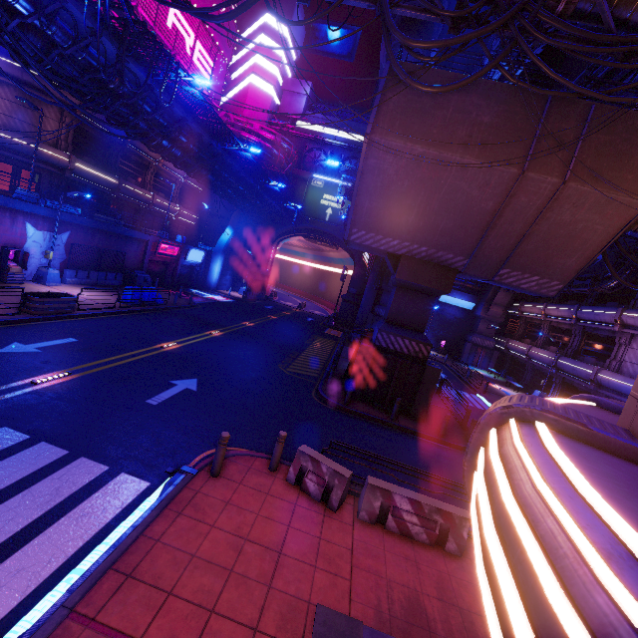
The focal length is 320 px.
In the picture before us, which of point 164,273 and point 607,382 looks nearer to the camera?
point 607,382

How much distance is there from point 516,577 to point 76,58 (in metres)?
20.5

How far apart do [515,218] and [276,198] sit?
28228 millimetres

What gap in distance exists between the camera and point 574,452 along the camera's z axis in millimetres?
1609

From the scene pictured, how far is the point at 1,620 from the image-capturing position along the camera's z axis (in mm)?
4133

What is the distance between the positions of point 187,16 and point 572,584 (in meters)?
45.0

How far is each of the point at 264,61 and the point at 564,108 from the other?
45.0m

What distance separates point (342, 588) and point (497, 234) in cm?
1335

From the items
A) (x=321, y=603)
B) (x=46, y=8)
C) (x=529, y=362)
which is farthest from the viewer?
(x=529, y=362)

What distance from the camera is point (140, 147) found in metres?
31.5

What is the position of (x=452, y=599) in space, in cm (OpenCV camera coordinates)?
(257, 541, 615)

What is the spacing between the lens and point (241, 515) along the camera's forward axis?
6.67 meters

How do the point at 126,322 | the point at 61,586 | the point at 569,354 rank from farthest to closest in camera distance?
1. the point at 569,354
2. the point at 126,322
3. the point at 61,586

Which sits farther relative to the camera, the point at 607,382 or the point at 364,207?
the point at 607,382

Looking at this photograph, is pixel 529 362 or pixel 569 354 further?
pixel 529 362

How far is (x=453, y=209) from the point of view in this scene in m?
13.1

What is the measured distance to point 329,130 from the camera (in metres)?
43.7

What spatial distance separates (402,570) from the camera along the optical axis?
6.48 metres

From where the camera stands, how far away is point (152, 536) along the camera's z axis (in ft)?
18.5

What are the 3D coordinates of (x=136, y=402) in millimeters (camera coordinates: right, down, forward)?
(-5819, 2648, 10148)

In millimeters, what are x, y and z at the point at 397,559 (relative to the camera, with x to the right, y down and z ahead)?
(1649, 5074, 6723)

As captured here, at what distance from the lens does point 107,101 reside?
1627cm

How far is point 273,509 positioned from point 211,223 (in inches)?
1723
